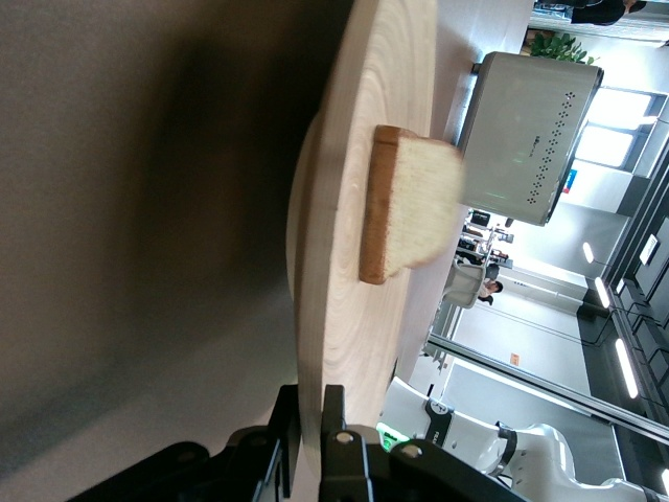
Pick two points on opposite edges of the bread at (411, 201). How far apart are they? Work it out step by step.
Real size ~ 7.3 cm
Endpoints: (402, 268), (421, 137)
Size in the image = sqrt((421 - 402)**2 + (268 - 137)**2) = 132 px
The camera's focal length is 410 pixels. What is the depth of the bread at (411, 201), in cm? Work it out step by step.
Depth = focal length * real size / size in the image = 410 * 7.3 / 132 = 22.7 cm
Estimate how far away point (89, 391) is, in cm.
14.6
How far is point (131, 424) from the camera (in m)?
0.171
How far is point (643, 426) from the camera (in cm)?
126.1
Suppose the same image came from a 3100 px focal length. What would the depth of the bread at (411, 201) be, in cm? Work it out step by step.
Depth = focal length * real size / size in the image = 3100 * 7.3 / 132 = 171.4 cm
